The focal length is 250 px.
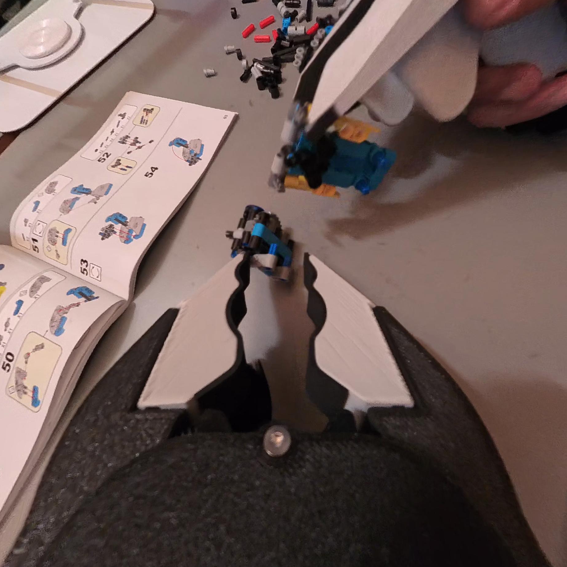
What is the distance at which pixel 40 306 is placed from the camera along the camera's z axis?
0.164 meters

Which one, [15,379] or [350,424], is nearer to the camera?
[350,424]

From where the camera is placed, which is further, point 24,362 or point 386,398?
point 24,362

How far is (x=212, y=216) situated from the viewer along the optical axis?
7.58 inches

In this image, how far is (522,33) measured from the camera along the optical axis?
117mm

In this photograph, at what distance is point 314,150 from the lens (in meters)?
0.112

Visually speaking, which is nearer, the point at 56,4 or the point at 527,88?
the point at 527,88

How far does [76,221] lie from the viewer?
0.621 feet

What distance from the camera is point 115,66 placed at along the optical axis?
0.860 feet

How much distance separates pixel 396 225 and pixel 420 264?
31 mm

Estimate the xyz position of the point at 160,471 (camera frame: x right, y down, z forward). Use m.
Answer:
(-0.023, 0.035, 0.047)

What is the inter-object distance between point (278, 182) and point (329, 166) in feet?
0.093

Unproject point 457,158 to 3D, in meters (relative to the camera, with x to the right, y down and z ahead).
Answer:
(0.127, -0.092, 0.180)

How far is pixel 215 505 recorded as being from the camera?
4.4 centimetres

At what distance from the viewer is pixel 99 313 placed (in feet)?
0.530

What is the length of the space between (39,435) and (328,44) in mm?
265

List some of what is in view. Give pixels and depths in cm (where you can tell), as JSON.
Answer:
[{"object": "blue-and-yellow brick model", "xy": [333, 162]}, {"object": "small black-and-blue wheel assembly", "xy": [262, 239], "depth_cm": 14.5}, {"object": "grey table", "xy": [433, 304], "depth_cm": 15.4}, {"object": "open instruction booklet", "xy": [112, 207], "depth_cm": 19.2}]

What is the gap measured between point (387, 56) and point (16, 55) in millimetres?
434
